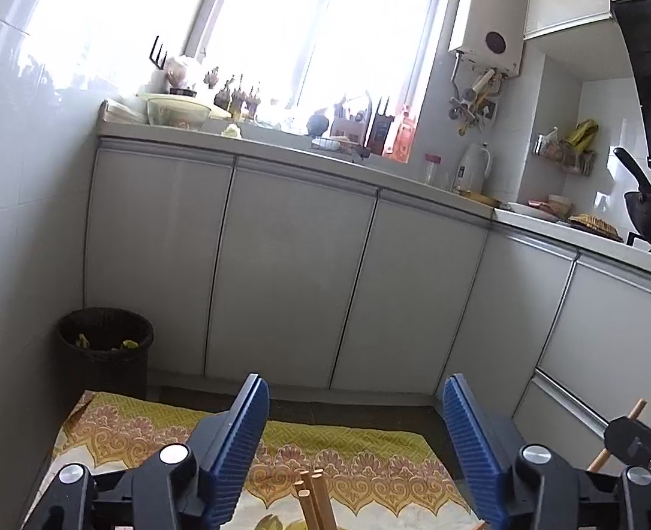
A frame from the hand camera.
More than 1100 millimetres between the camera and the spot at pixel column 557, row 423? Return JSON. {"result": false}
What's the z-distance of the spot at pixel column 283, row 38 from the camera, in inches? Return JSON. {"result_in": 58.1}
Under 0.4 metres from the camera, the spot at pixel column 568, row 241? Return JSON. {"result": false}
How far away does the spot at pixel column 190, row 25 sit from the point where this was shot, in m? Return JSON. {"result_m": 1.331}
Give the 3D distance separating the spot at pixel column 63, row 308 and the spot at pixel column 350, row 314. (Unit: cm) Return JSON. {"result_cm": 83.3}
